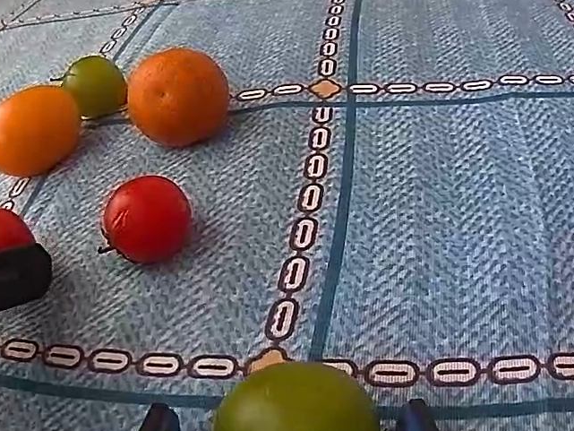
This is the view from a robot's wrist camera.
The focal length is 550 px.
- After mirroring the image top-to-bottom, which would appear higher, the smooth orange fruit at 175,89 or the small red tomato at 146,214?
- the small red tomato
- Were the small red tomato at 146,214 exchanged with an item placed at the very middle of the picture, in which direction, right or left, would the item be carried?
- left
